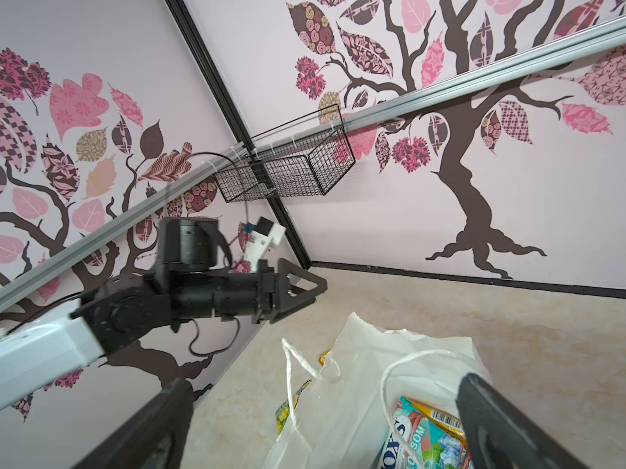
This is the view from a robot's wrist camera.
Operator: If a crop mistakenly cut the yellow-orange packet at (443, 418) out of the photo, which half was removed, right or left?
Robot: right
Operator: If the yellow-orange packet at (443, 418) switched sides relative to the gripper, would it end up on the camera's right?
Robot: no
